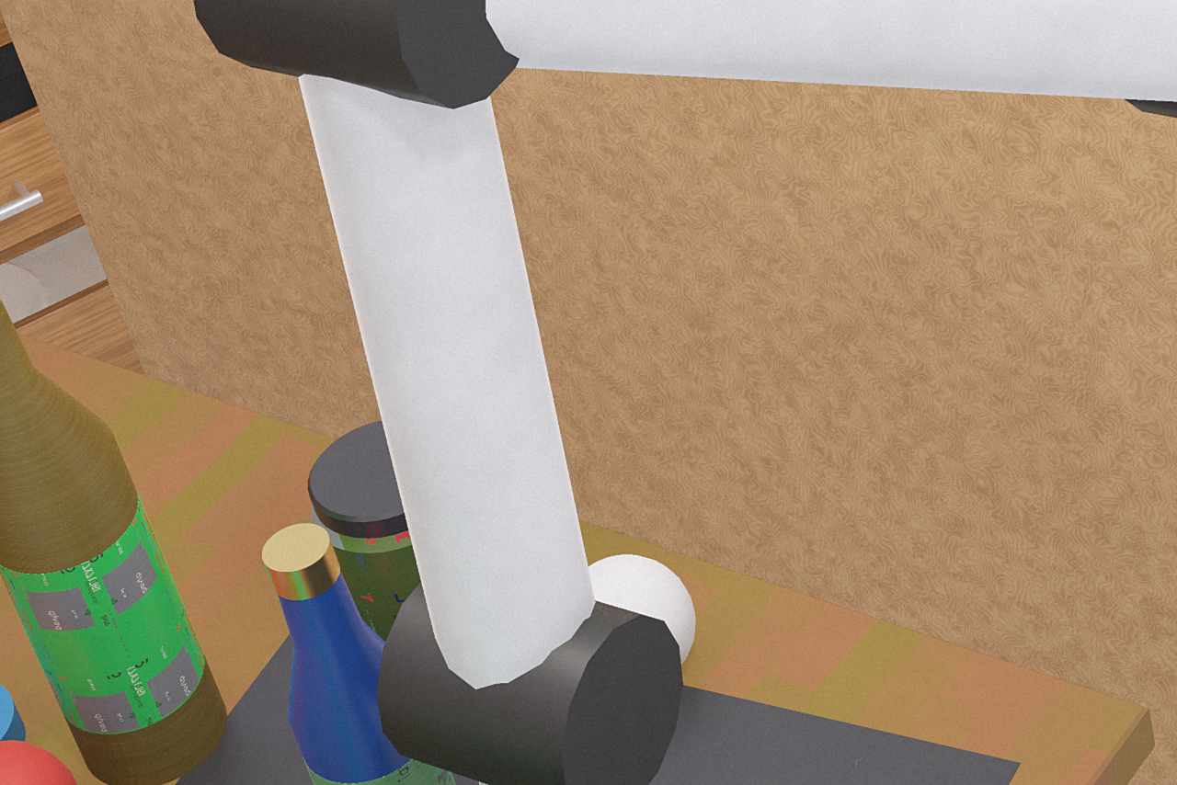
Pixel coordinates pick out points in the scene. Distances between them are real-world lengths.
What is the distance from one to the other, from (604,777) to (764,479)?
0.88 metres

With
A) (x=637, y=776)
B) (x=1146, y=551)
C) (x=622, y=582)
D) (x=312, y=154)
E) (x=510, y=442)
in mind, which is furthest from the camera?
(x=312, y=154)

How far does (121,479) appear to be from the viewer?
1.62 metres

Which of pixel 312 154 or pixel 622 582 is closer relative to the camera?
pixel 622 582

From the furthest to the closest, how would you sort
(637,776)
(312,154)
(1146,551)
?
(312,154)
(1146,551)
(637,776)

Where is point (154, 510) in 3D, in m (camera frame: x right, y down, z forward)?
(-0.238, 0.065, 1.873)

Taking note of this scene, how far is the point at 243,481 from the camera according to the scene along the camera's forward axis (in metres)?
1.88

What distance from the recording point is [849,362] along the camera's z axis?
2143 millimetres

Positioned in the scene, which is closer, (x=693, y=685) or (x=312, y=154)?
(x=693, y=685)

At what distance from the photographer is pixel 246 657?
1.76 m

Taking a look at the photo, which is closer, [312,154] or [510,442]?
[510,442]

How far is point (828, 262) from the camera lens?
209.0cm

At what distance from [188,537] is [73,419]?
0.26 metres

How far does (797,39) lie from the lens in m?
1.27

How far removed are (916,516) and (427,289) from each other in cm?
96.5

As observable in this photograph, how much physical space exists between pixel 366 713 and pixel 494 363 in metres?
0.24

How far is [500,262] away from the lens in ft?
4.26

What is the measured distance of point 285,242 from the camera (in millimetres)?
2446

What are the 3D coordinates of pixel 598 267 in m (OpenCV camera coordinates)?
(0.006, -0.082, 2.238)

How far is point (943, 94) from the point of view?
193.1 cm

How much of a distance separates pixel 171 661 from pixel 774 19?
22.02 inches

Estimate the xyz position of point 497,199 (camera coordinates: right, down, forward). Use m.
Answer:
(-0.034, -0.073, 1.287)

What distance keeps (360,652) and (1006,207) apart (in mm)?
623
